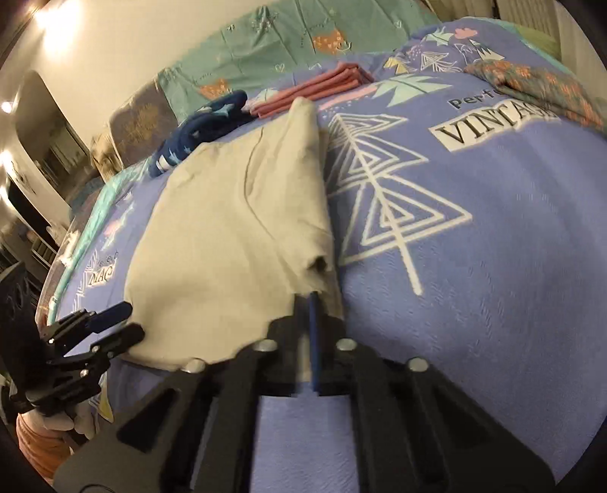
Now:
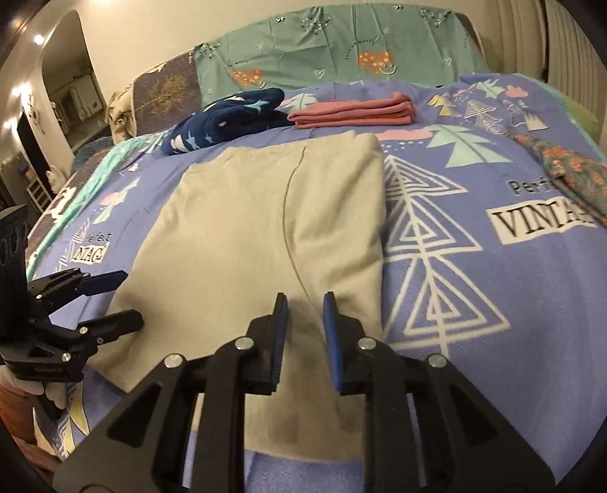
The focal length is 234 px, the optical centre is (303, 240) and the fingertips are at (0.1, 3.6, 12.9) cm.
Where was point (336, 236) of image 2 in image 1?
[292, 193]
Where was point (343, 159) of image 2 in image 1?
[290, 127]
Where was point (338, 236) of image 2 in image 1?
[293, 192]
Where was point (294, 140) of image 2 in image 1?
[255, 128]
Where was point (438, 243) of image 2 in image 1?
[383, 164]
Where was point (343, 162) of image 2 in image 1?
[290, 128]
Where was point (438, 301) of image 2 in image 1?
[390, 210]
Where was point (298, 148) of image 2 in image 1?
[255, 132]
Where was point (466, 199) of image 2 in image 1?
[407, 125]
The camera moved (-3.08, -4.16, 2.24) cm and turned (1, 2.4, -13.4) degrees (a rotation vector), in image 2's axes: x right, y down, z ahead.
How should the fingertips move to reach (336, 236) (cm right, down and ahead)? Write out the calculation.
Same point in image 1: (292, 193)
Lens distortion: small
Without the rotation = (292, 193) rotated by (-1, -2.4, 13.4) degrees = (293, 195)
Parallax in x = 293 - 336 = -43 px
Pixels from centre = 293 - 303 = -10 px
Depth = (focal length × move right - pixels from centre × move ahead) / parallax = (234 × (-3.08) - (-10) × 2.24) / (-43) = (-720.72 - (-22.4)) / (-43) = -698.32 / (-43) = 16.2 cm
Right of the camera = (x - centre x) × depth / focal length = (336 - 303) × 16.2 / 234 = 2.3 cm
Down from the camera = (y - centre y) × depth / focal length = (236 - 240) × 16.2 / 234 = -0.3 cm
Offset = (right, down, depth) - fingertips = (2.3, -0.3, 16.2) - (0.1, 3.6, 12.9) = (2.2, -3.9, 3.3) cm
Between the fingers? no
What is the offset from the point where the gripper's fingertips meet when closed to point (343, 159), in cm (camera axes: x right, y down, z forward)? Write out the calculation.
Same point in image 1: (290, 127)
Lens distortion: small
Without the rotation = (290, 127) rotated by (-1, -2.4, 13.4) degrees = (306, 131)
Parallax in x = 306 - 343 = -37 px
Pixels from centre = 306 - 303 = 3 px
Depth = (focal length × move right - pixels from centre × move ahead) / parallax = (234 × (-3.08) - 3 × 2.24) / (-37) = (-720.72 - 6.72) / (-37) = -727.44 / (-37) = 19.7 cm
Right of the camera ≈ 3.5 cm
Down from the camera ≈ -7.1 cm
Offset = (right, down, depth) - fingertips = (3.5, -7.1, 19.7) - (0.1, 3.6, 12.9) = (3.4, -10.7, 6.8) cm
Between the fingers? no
